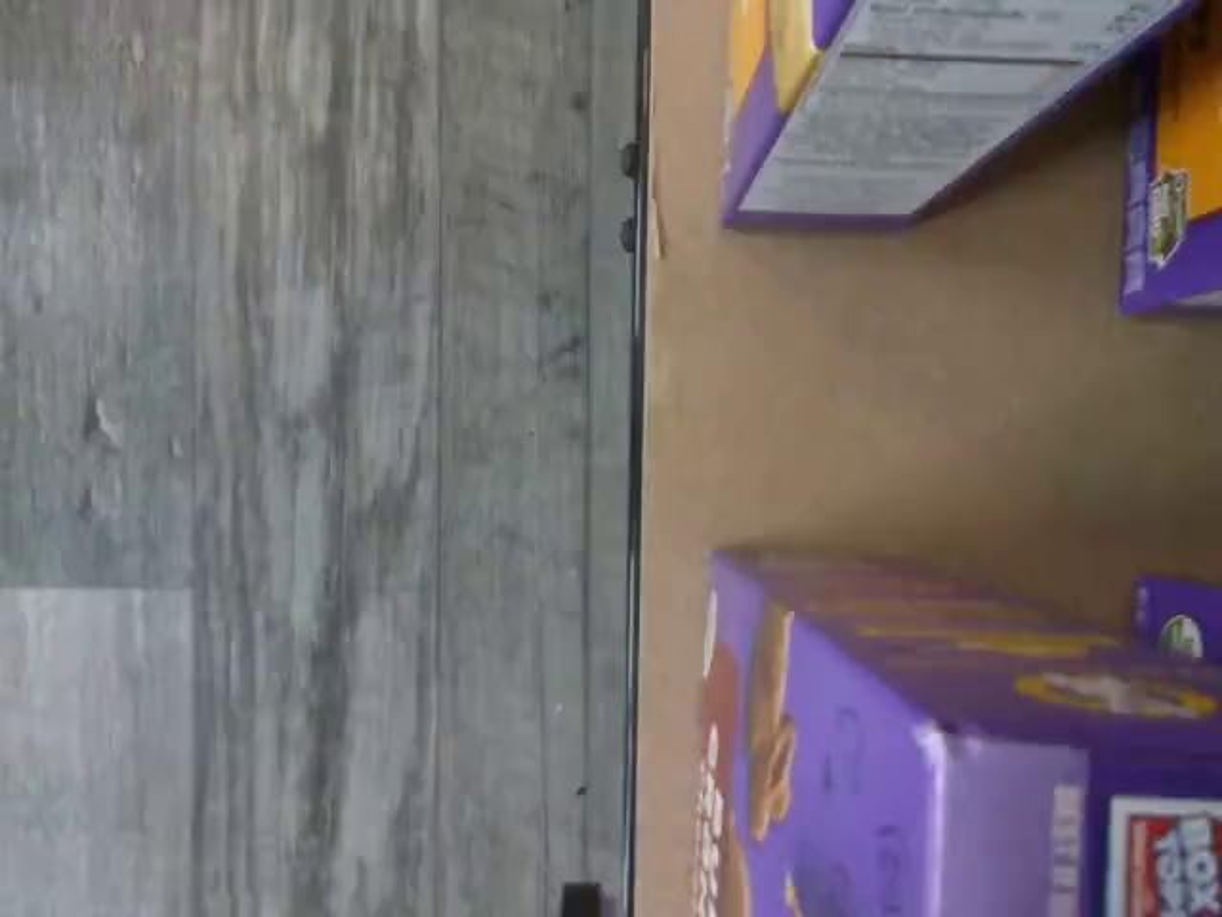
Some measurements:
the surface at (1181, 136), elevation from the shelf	32 millimeters
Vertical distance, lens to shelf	301 millimeters
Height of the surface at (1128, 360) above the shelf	0 millimeters
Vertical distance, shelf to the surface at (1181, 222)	33 millimeters
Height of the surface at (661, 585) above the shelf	0 millimeters
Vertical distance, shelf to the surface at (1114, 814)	202 millimeters
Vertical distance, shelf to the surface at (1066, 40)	137 millimeters
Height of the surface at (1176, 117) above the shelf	30 millimeters
